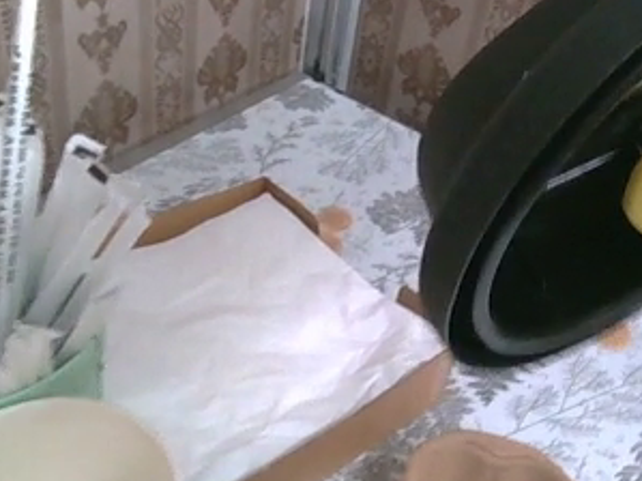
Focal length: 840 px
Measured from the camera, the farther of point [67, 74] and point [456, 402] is point [67, 74].
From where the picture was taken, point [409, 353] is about 0.518 metres away.
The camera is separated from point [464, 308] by 0.121 metres.
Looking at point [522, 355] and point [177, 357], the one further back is point [177, 357].
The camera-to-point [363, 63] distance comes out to 0.930 metres.
